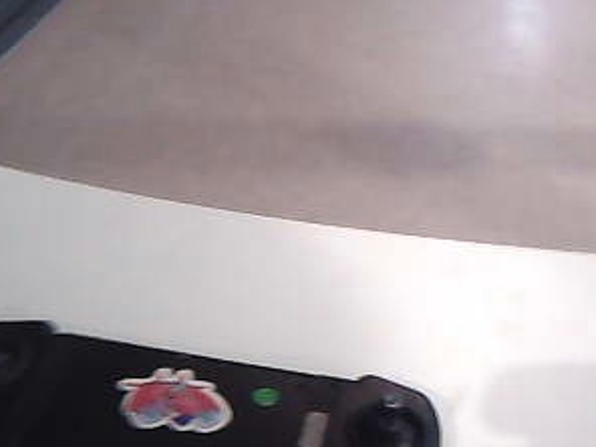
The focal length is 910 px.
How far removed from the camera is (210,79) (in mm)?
2137

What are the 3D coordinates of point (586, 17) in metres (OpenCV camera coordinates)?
(0.728, -0.520, 2.341)

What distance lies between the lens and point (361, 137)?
1.933 m

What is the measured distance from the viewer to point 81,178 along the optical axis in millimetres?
1832

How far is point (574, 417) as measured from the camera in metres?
0.416

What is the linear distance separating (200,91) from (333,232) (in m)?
1.625

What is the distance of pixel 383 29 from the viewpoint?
2.325m

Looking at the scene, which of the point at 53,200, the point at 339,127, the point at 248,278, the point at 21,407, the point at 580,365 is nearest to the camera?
the point at 21,407

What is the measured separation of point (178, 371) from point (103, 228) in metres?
0.148

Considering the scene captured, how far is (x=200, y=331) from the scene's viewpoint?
1.510 ft

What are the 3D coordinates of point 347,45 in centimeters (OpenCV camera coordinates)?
(12.1, -43.8, 226.1)

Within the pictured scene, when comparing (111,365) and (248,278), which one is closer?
(111,365)

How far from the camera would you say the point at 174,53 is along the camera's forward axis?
2239 mm

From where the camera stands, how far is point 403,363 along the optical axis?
0.442 m

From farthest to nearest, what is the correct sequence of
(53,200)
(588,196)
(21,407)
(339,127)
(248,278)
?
(339,127)
(588,196)
(53,200)
(248,278)
(21,407)

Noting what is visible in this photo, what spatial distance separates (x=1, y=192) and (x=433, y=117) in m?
1.533

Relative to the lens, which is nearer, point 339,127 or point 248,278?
point 248,278

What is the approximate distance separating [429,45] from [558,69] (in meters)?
0.312

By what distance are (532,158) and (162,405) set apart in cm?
158.1

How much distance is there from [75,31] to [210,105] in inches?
20.86

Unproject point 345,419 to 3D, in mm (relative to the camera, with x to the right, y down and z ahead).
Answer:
(19, 79, 366)

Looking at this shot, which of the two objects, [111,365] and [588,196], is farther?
[588,196]

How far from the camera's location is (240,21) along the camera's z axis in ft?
7.778
